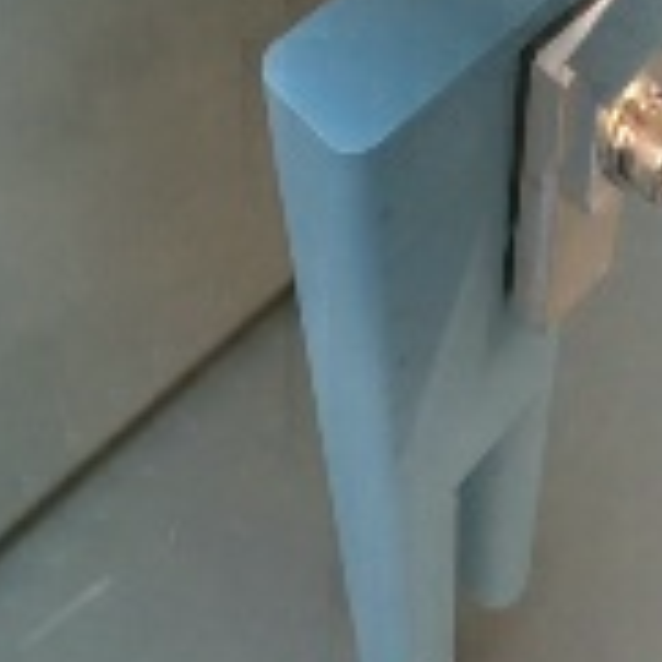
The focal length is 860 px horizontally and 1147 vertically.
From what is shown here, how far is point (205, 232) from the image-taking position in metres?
0.306

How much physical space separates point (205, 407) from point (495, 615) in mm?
115

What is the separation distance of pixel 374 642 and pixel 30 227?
15.1 centimetres

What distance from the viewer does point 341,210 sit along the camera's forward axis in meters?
0.126

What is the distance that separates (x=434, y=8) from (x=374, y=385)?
49 millimetres

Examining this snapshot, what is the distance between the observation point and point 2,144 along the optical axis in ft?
0.913

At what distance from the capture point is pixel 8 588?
28.0 centimetres

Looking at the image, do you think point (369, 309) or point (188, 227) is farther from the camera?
point (188, 227)

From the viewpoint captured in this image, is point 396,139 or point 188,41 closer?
point 396,139

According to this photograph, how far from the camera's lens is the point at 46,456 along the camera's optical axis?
28.5cm

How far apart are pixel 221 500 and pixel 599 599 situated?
0.125 meters

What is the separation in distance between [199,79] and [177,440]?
0.093 m

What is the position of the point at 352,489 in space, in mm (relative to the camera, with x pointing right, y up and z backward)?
(5, -24, -171)

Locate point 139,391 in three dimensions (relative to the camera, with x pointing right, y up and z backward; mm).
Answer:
(-63, -15, -297)

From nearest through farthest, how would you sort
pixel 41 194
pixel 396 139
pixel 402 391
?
1. pixel 396 139
2. pixel 402 391
3. pixel 41 194

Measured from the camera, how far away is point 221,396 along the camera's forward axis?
30.7 cm

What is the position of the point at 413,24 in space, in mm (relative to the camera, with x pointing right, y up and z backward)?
(12, 33, -125)

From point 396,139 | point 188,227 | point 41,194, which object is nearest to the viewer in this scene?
point 396,139

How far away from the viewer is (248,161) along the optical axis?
31.2 cm

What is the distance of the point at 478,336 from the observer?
16.0cm

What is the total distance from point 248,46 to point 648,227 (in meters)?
0.160

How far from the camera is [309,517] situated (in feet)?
0.923
